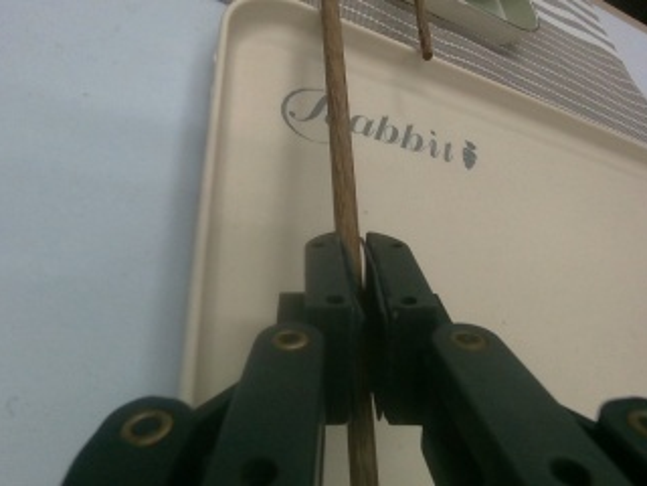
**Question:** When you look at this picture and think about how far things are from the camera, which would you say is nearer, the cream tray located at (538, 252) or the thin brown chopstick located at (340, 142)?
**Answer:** thin brown chopstick

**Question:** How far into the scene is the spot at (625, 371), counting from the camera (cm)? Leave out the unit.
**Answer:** 19.3

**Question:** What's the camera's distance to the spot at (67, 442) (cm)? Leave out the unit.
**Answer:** 9.5

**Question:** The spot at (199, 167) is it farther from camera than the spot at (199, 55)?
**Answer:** No.

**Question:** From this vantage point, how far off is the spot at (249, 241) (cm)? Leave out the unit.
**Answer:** 13.7

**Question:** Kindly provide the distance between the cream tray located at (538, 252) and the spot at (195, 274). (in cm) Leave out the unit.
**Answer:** 16.1

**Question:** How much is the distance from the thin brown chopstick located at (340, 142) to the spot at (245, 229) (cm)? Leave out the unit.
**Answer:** 4.0

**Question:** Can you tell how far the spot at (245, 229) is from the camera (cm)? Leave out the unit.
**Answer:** 13.9

